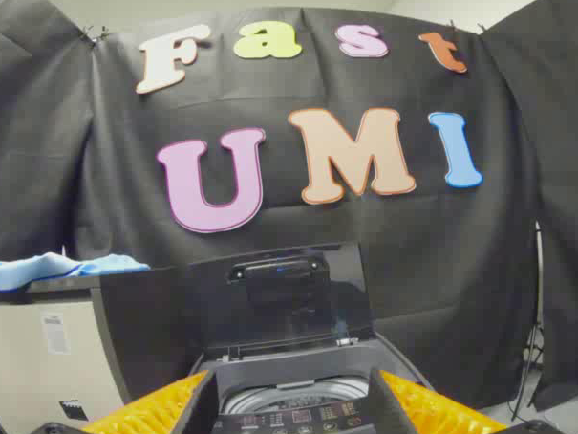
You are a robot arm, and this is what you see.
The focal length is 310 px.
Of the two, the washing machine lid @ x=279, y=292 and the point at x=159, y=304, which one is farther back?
The washing machine lid @ x=279, y=292, I'd say.
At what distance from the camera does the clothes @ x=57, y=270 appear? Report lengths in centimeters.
The depth is 31.4 centimetres.
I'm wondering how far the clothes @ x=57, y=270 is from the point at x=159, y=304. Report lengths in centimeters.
Approximately 18.5 centimetres.
